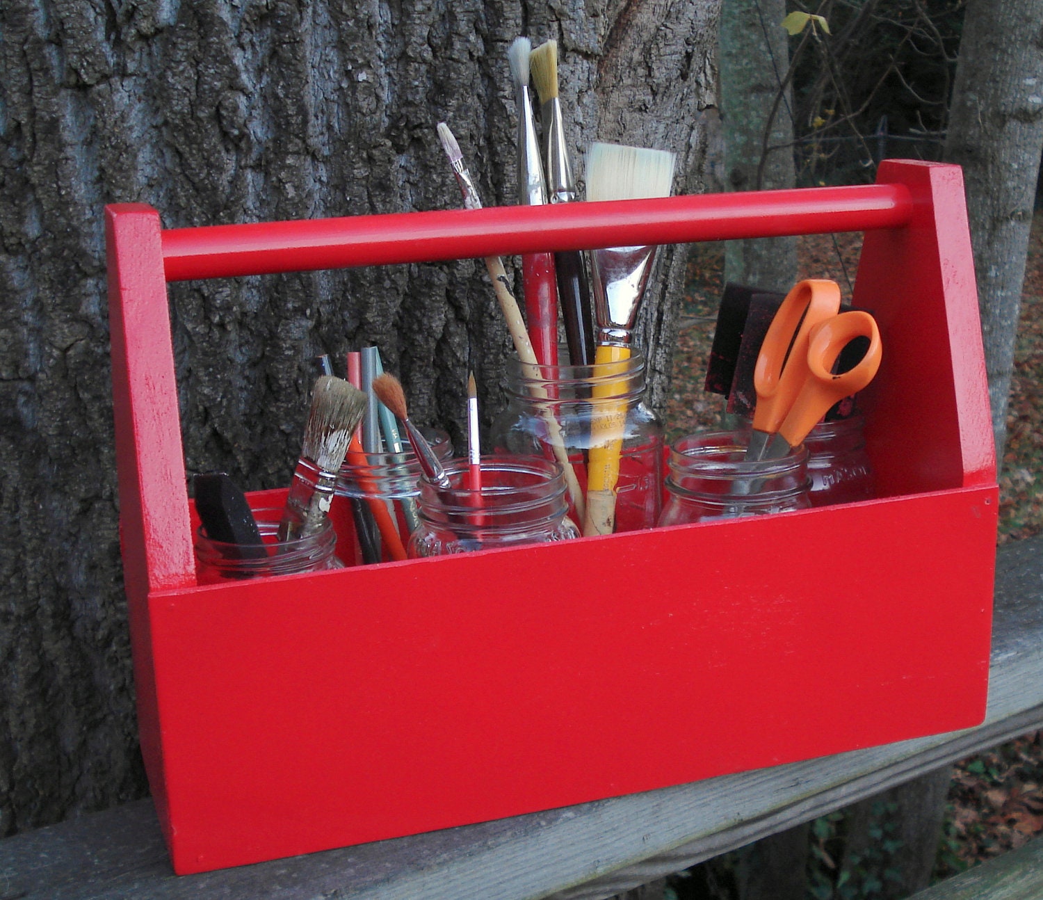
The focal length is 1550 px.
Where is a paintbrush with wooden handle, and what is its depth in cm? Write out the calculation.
Location: (320, 455)
Opposite edges: (295, 536), (343, 380)
Apparent size = sqrt((343 - 295)**2 + (536 - 380)**2) = 163 px
Actual size ~ 7.9 cm
Depth = focal length * actual size / apparent size = 1550 * 7.9 / 163 = 75.1 cm
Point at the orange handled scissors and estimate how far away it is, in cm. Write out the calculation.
Location: (806, 366)
Opposite edges: (763, 457), (840, 291)
Apparent size = sqrt((840 - 763)**2 + (457 - 291)**2) = 183 px
Actual size ~ 9.2 cm
Depth = focal length * actual size / apparent size = 1550 * 9.2 / 183 = 77.9 cm
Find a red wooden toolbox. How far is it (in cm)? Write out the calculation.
Location: (563, 612)
Opposite edges: (138, 662), (989, 474)
Apparent size = sqrt((989 - 138)**2 + (662 - 474)**2) = 872 px
Actual size ~ 41.0 cm
Depth = focal length * actual size / apparent size = 1550 * 41.0 / 872 = 72.9 cm
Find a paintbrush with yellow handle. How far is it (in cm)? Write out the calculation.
Location: (615, 315)
Opposite edges: (596, 534), (630, 149)
Apparent size = sqrt((630 - 596)**2 + (534 - 149)**2) = 386 px
Actual size ~ 20.3 cm
Depth = focal length * actual size / apparent size = 1550 * 20.3 / 386 = 81.5 cm
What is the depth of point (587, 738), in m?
0.738
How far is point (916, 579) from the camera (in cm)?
75.4
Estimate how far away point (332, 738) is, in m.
0.705
